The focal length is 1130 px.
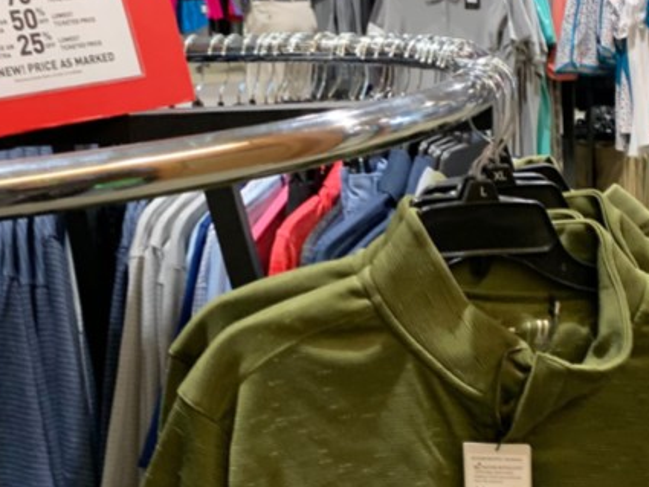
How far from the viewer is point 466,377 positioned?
1045 millimetres

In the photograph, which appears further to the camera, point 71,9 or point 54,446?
point 54,446

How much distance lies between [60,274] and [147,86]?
50 cm

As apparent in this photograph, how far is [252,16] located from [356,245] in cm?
413

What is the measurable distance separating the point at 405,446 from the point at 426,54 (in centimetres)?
57

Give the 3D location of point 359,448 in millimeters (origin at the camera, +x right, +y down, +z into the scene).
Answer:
(30, 183, 1048)

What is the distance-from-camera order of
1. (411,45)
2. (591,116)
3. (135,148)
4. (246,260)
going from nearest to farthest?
(135,148)
(246,260)
(411,45)
(591,116)

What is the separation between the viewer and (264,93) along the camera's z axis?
7.72 feet

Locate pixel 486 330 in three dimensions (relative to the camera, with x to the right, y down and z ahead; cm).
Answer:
(15, 8, 105)

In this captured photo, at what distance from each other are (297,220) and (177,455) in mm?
763

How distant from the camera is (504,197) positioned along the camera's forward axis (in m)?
1.17

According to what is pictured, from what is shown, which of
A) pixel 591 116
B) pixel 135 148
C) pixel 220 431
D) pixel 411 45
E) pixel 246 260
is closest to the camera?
pixel 135 148

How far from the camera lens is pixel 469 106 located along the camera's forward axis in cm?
103

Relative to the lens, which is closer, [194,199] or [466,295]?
[466,295]

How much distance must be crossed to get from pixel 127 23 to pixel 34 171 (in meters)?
0.42

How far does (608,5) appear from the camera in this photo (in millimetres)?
4249

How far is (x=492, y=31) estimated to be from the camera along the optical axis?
3.92m

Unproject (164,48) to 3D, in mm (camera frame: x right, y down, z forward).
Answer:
(-164, -200, 1143)

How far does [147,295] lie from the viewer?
60.0 inches

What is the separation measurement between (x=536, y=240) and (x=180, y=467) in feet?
1.33

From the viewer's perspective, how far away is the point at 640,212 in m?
1.30

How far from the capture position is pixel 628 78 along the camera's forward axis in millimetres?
4234

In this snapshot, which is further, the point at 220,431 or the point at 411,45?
the point at 411,45
